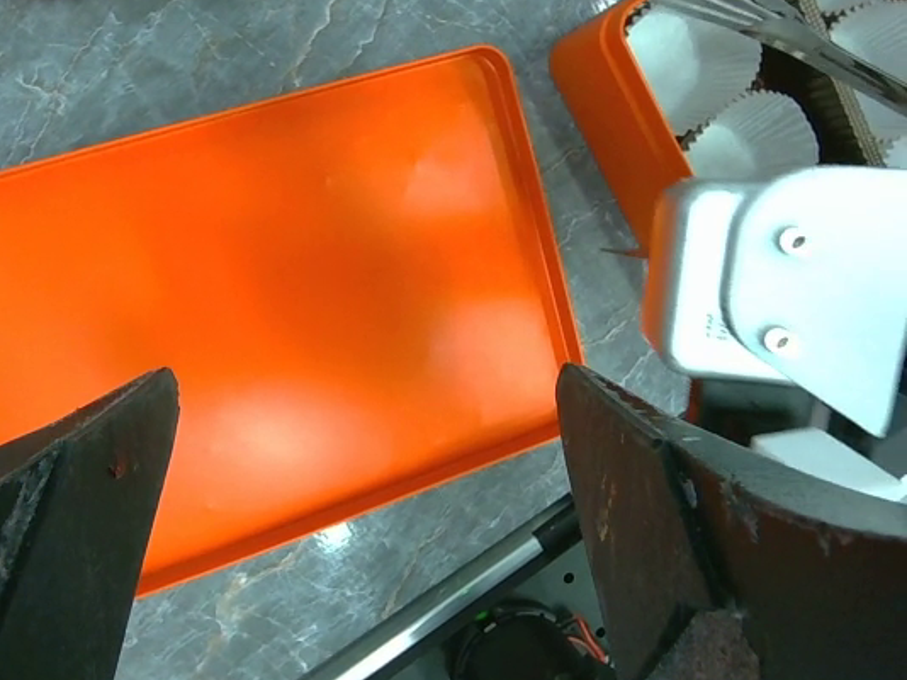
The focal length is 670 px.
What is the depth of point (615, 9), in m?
0.287
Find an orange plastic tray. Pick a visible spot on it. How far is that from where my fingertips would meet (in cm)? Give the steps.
Where the fingertips would meet: pixel (365, 383), depth ≈ 14.9 cm
Orange plastic tray: pixel (332, 254), depth ≈ 32.4 cm
Forward = object depth − fingertip depth = 32.4 − 14.9 = 17.5 cm
Right of the fingertips ≈ -1.8 cm
Down from the fingertips ≈ -4.1 cm
Straight-line distance = √(forward² + right² + down²) = √(17.5² + (-1.8)² + (-4.1)²) = 18.1 cm
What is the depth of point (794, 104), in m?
0.336
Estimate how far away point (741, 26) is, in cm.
33.1
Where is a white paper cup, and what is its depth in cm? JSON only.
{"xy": [697, 67], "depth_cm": 34.9}
